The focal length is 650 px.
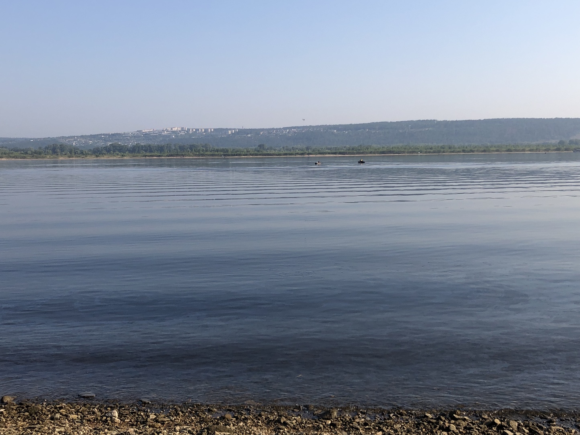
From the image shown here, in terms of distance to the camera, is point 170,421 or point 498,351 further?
point 498,351

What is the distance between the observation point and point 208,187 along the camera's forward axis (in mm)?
62624

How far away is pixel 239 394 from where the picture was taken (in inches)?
420

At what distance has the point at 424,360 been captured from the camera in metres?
12.2

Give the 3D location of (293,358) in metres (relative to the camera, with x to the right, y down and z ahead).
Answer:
(0.06, 2.69, 12.40)

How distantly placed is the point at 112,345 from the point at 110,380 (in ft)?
6.62

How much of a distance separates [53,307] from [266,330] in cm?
592

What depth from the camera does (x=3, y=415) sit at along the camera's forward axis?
9.82m

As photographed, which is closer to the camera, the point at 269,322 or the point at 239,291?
the point at 269,322

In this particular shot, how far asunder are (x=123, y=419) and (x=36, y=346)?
463 cm

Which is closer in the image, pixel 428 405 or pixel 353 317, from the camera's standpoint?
pixel 428 405

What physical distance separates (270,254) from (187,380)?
12.4m

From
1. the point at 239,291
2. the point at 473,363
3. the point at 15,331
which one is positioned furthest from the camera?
the point at 239,291

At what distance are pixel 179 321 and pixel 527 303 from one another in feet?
28.3

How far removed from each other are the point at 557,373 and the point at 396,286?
279 inches

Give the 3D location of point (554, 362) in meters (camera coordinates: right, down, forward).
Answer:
(4.89, 2.68, 11.90)

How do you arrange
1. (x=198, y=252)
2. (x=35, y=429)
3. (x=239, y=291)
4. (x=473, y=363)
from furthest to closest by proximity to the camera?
(x=198, y=252), (x=239, y=291), (x=473, y=363), (x=35, y=429)

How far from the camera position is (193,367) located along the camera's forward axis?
1202cm

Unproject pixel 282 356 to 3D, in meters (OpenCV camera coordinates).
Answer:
(-0.14, 2.67, 12.52)

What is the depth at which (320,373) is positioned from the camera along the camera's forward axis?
38.1 ft

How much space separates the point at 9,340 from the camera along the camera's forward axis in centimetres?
1384

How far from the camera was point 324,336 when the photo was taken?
45.0ft

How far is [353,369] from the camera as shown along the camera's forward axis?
11.7 meters
